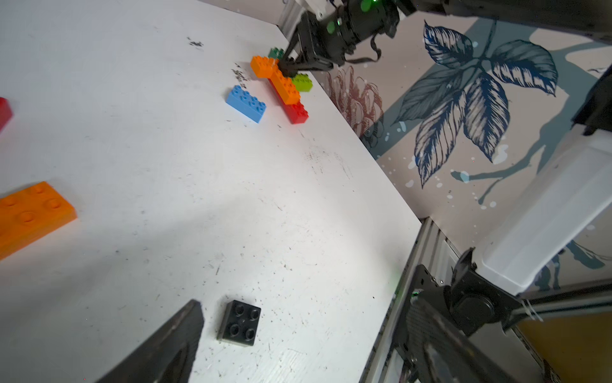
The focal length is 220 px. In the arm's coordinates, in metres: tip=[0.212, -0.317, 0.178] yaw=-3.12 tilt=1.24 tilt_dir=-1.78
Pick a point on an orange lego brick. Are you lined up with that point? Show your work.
Orange lego brick: pixel (262, 64)
Where the gripper would land if it went straight down: (204, 346)
Error right in the image ~ -0.027 m (measured parallel to the ground, though from here the point appears right of the landing spot)
Error up in the image ~ 0.422 m
Image right, in the arm's axes = (cos(yaw), sin(yaw)) = (cos(-3.12), sin(-3.12)) = (-1.000, -0.022)
Image up, in the arm's axes = (-sin(yaw), cos(yaw)) = (0.022, -1.000)
Move = error right * image right + error up * image up = -0.027 * (-1.000, -0.022) + 0.422 * (0.022, -1.000) = (0.036, -0.421) m
Goal = tip + move = (0.212, -0.317) + (0.036, -0.421) = (0.248, -0.738) m
Distance to move = sqrt(0.036**2 + (-0.421)**2) = 0.423 m
Lined up (within 0.02 m)? 0.423 >= 0.02, so no
